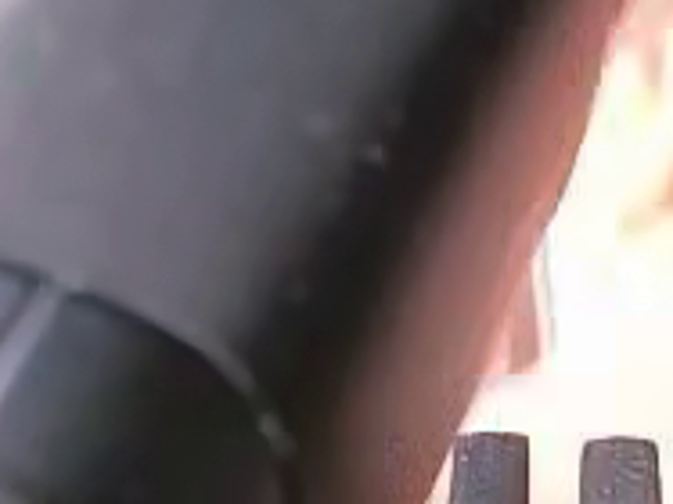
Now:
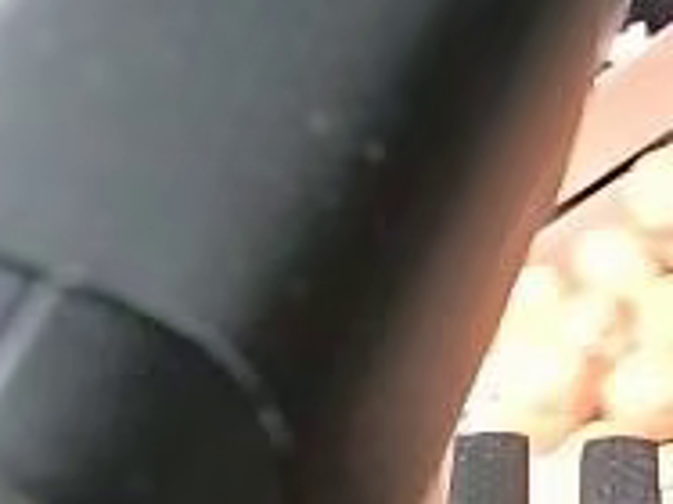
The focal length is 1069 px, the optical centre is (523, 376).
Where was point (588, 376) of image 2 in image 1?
out of view
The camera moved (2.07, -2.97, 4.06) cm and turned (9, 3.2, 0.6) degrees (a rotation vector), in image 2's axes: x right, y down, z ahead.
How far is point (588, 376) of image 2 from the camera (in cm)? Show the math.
Match in image 1: out of view, so can't triangulate
Depth by eye ≈ 63.6 cm
